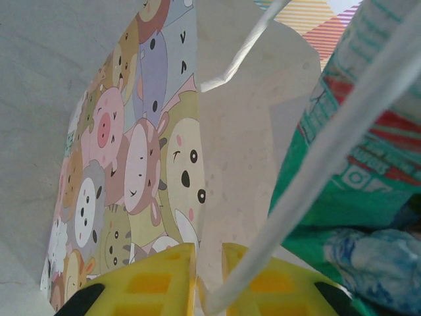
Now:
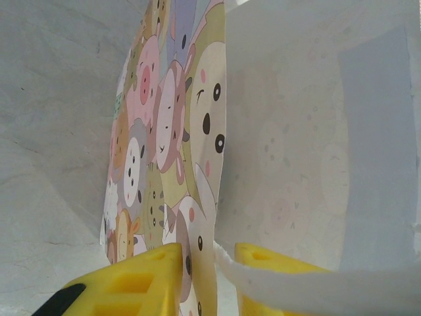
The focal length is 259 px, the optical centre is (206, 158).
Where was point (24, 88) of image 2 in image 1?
out of view
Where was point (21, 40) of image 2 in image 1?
out of view
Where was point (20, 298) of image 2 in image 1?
out of view
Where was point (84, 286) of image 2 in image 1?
on the gripper
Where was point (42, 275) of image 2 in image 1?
out of view
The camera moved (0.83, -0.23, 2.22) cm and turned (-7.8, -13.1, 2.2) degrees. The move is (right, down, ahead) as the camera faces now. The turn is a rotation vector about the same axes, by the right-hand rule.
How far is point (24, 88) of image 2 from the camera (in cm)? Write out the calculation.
In image 1: out of view, so can't triangulate
Depth ≈ 27.6 cm
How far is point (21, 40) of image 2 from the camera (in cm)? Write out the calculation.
In image 1: out of view, so can't triangulate
Depth ≈ 27.7 cm
